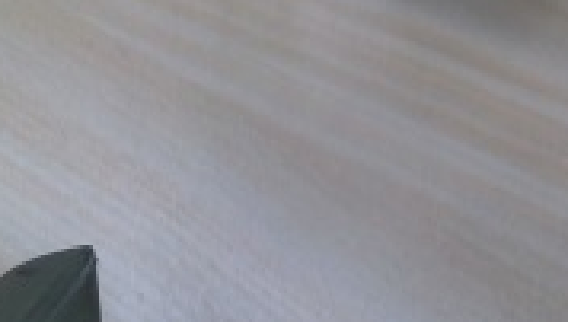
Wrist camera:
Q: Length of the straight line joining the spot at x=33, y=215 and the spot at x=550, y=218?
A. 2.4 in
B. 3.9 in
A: B
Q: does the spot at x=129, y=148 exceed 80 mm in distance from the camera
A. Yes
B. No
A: A
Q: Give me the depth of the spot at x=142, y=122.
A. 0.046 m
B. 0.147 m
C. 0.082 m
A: B
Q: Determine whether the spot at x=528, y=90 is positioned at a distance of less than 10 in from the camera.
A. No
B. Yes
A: B
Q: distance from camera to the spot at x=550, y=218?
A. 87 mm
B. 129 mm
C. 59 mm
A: B
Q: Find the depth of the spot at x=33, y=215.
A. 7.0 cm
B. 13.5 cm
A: B
